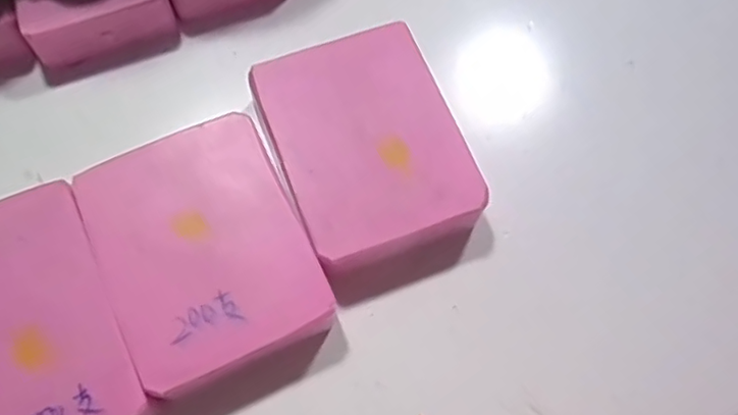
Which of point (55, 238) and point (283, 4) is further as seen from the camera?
point (283, 4)

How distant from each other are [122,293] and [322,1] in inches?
4.71

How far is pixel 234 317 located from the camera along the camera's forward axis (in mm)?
165

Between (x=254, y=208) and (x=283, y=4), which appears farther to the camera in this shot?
(x=283, y=4)

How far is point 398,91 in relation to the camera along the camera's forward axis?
7.61 inches

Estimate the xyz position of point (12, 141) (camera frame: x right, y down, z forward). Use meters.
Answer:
(-0.113, -0.021, 0.198)

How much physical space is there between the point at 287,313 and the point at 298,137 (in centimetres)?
5.2

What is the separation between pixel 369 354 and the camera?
0.182 m

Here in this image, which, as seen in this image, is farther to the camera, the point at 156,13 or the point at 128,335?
the point at 156,13

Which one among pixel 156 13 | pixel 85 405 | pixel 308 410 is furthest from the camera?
pixel 156 13

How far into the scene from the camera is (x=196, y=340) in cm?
16.3

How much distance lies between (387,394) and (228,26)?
0.440 feet

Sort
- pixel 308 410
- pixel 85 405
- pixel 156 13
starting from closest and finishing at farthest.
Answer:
1. pixel 85 405
2. pixel 308 410
3. pixel 156 13

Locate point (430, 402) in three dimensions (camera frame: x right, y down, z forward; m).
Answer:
(0.018, 0.055, 0.179)

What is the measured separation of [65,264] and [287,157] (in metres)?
0.066

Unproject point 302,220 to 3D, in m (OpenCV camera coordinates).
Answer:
(-0.019, 0.004, 0.175)

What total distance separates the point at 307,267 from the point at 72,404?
2.62 inches

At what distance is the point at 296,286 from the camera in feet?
0.557

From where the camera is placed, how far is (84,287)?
0.540 ft

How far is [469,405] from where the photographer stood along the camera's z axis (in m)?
0.180

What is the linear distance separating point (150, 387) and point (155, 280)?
2.7 cm

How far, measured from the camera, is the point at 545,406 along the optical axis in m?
0.181

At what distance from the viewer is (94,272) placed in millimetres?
166
